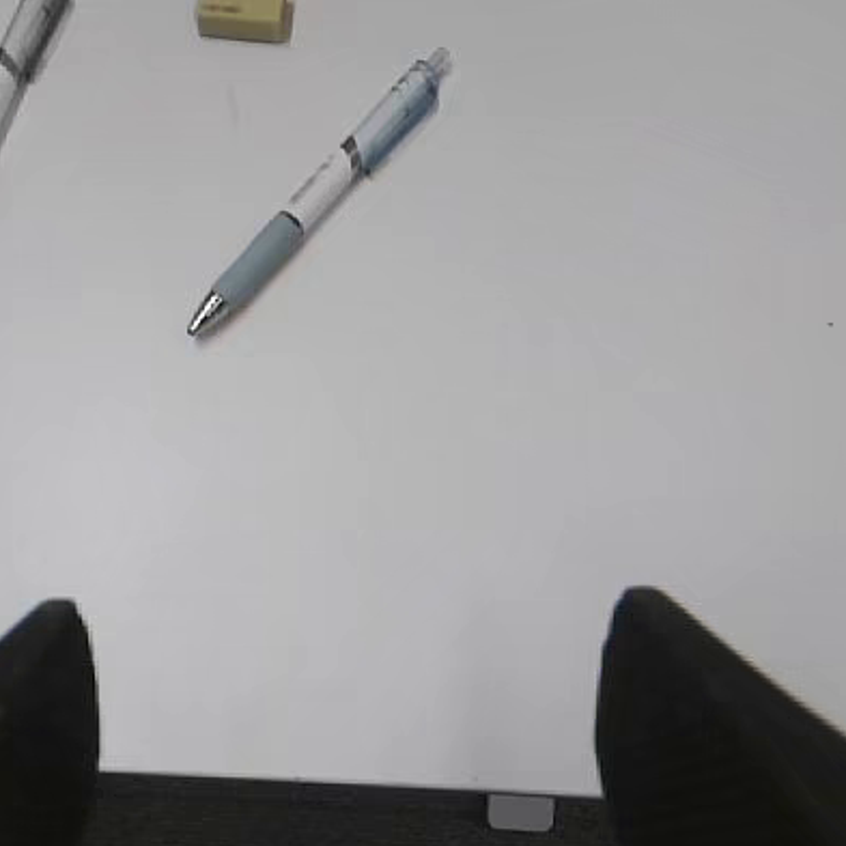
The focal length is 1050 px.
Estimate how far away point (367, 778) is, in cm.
30.7
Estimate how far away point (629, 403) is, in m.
0.35
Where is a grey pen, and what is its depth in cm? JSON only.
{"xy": [412, 97], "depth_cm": 38.3}
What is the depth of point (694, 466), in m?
0.34
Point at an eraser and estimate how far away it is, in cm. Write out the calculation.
Location: (240, 9)
Edge pixels: (196, 10), (285, 10)
Apparent size = 285 - 196 = 89 px
Actual size ~ 3.3 cm
Depth = focal length * actual size / apparent size = 1050 * 3.3 / 89 = 38.9 cm
